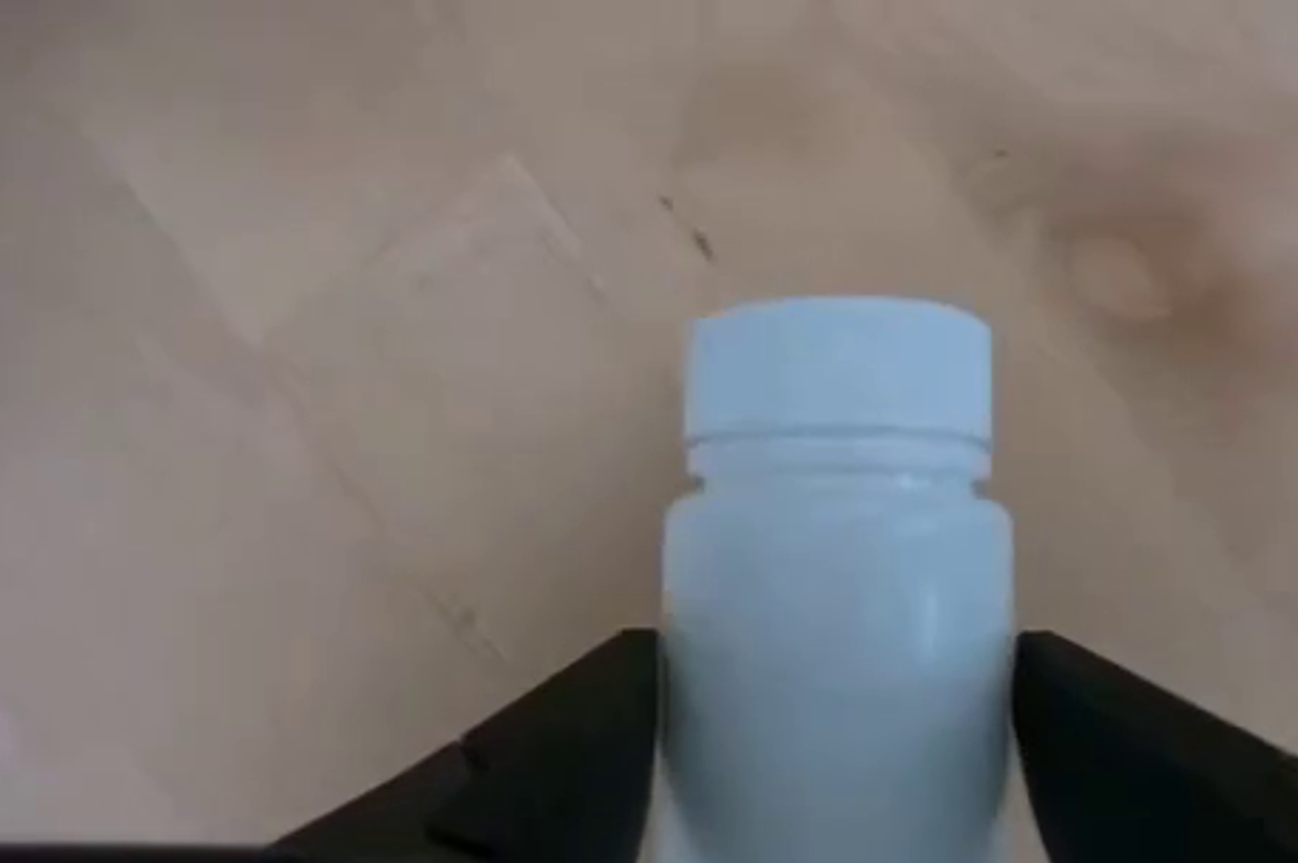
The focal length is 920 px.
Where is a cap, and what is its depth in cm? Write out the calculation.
Location: (805, 364)
Edge pixels: (689, 366), (990, 372)
Apparent size = √((990 − 689)² + (372 − 366)²) = 301 px
Physical size ≈ 3.3 cm
Distance from the camera = focal length × physical size ÷ apparent size = 920 × 3.3 ÷ 301 = 10.1 cm
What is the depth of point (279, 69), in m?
0.131
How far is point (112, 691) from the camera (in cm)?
13.0
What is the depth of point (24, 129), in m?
0.130
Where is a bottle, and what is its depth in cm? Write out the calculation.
Location: (836, 557)
Edge pixels: (665, 646), (1009, 650)
Apparent size = √((1009 − 665)² + (650 − 646)²) = 344 px
Physical size ≈ 3.7 cm
Distance from the camera = focal length × physical size ÷ apparent size = 920 × 3.7 ÷ 344 = 9.9 cm
